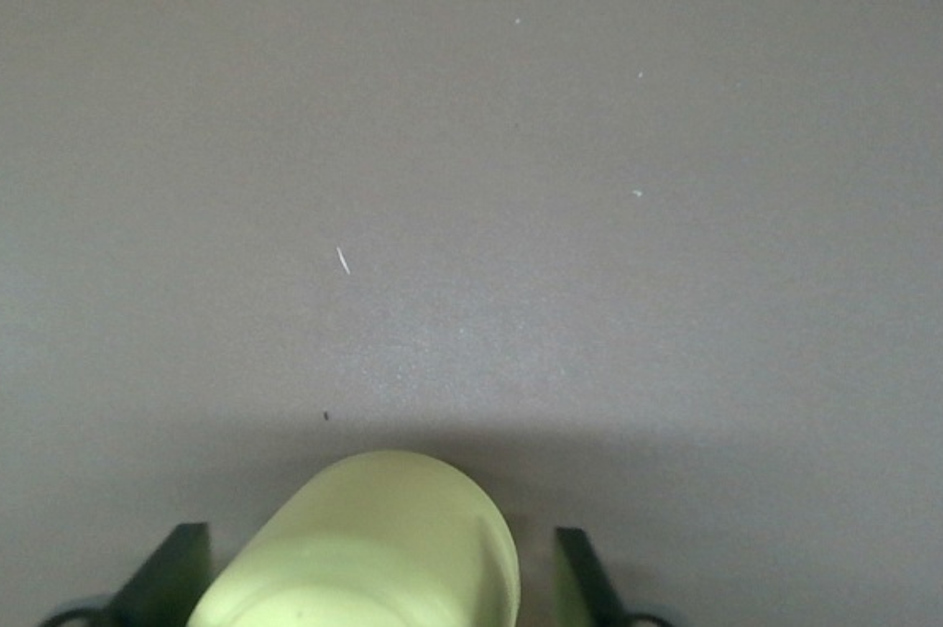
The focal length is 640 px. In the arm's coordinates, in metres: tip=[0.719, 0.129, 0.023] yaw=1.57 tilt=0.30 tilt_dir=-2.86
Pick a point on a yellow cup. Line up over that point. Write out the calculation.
Yellow cup: at (372, 598)
Going straight down, the gripper lands at: (387, 548)
Gap right in the image ≈ 0.005 m, after correcting for the viewing angle (in raw pixels, the point is left of the landing spot)
Gap up in the image ≈ 0.002 m
Image right, in the arm's axes = (cos(yaw), sin(yaw)) = (cos(1.57), sin(1.57)) = (0.001, 1.000)
Image up, in the arm's axes = (-sin(yaw), cos(yaw)) = (-1.000, 0.001)
Move = gap right * image right + gap up * image up = 0.005 * (0.001, 1.000) + 0.002 * (-1.000, 0.001) = (-0.002, 0.005) m
Target = tip + move = (0.719, 0.129) + (-0.002, 0.005) = (0.717, 0.134) m
Distance to move = sqrt((-0.002)^2 + 0.005^2) = 0.005 m
Already lined up (within 0.02 m)? 0.005 < 0.02, so yes
